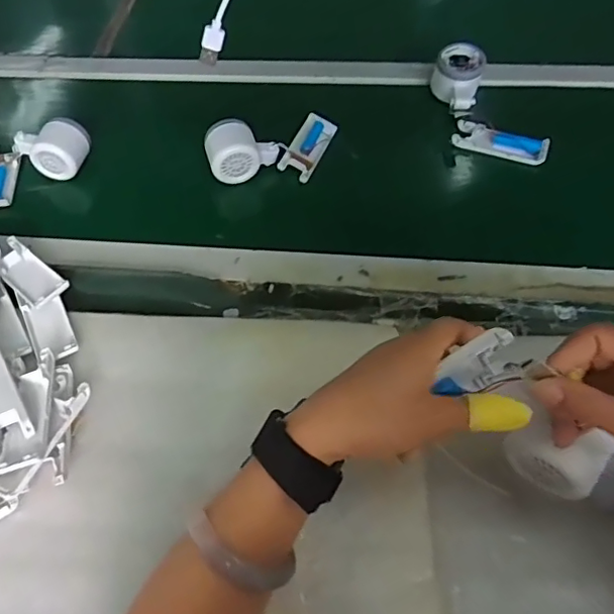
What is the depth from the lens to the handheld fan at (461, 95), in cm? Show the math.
Edge pixels: (446, 46), (537, 166)
Real size parallel to the image plane ≈ 18.5 cm
Size in pixels = √((537 − 446)² + (166 − 46)²) = 151 px
Focal length ≈ 560 px
Depth = focal length × real size / size in pixels = 560 × 18.5 / 151 = 68.6 cm
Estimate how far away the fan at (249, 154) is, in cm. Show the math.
Edge pixels: (203, 141), (337, 131)
Real size parallel to the image plane ≈ 15.9 cm
Size in pixels = √((337 − 203)² + (141 − 131)²) = 134 px
Depth = focal length × real size / size in pixels = 560 × 15.9 / 134 = 66.4 cm
